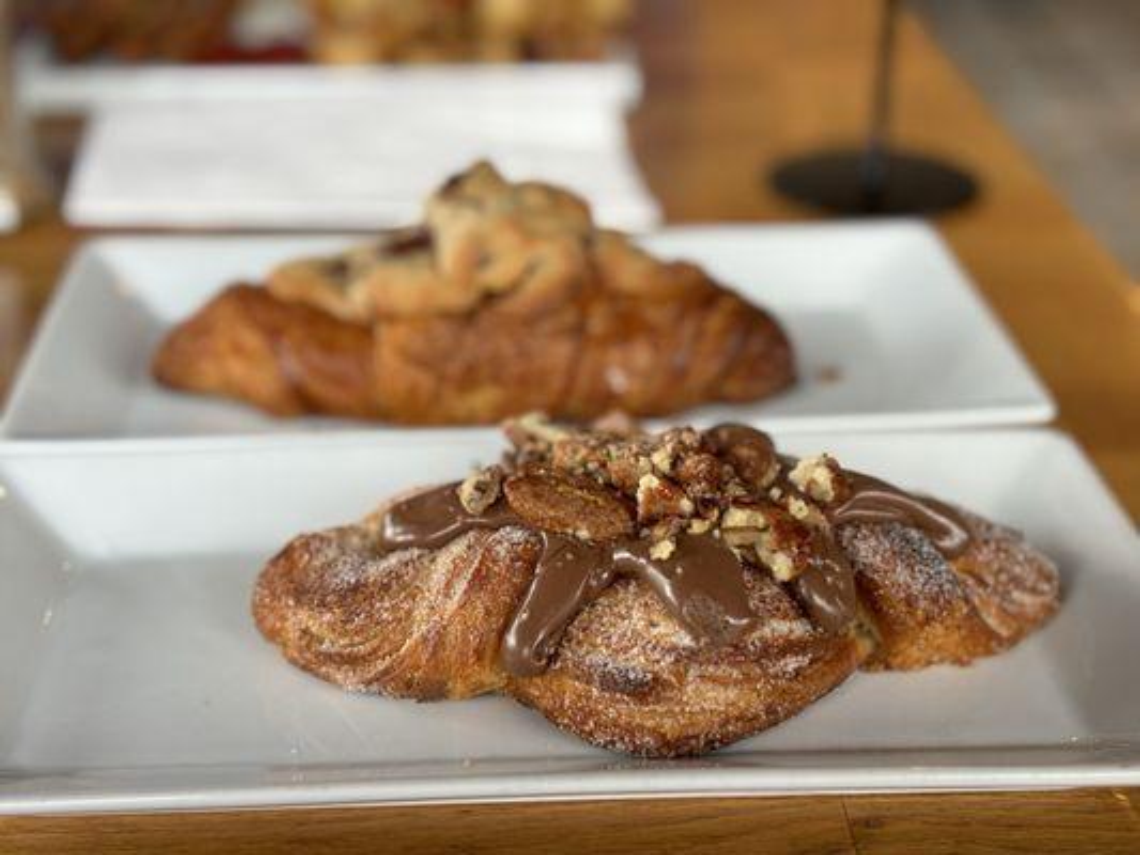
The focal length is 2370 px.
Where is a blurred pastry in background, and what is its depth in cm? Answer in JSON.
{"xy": [480, 321], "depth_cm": 61.8}
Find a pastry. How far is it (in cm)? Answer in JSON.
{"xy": [651, 584], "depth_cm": 47.5}
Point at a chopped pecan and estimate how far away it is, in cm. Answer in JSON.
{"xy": [747, 454], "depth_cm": 50.0}
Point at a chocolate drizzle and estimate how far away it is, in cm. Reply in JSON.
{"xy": [679, 567], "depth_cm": 47.3}
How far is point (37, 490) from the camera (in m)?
0.55
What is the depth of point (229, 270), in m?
0.69
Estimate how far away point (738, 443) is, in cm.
50.3
